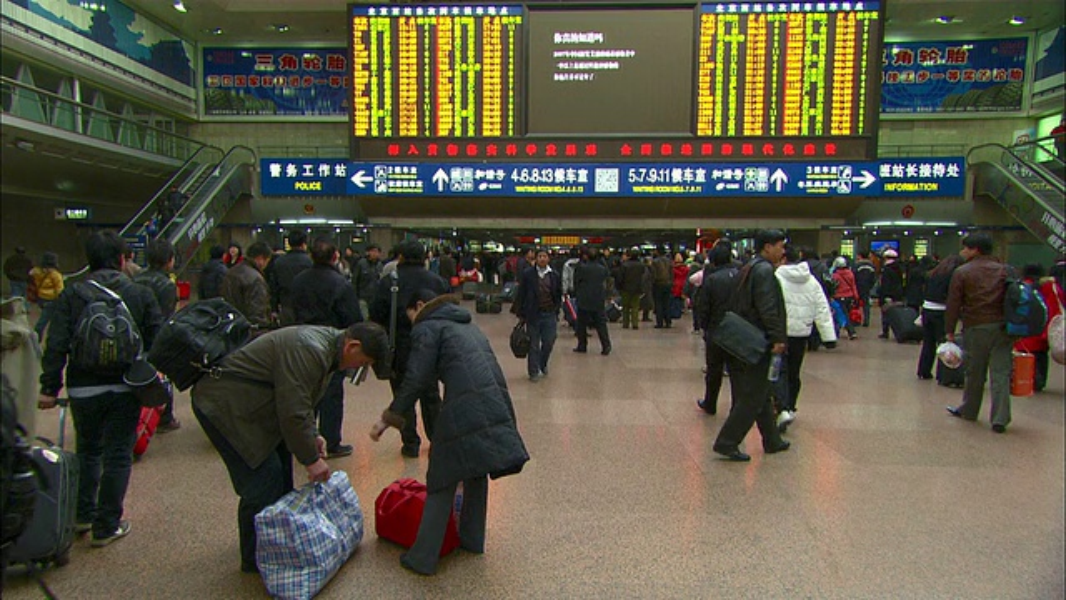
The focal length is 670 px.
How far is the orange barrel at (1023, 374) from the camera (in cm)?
577.0
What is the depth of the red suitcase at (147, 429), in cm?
480.7
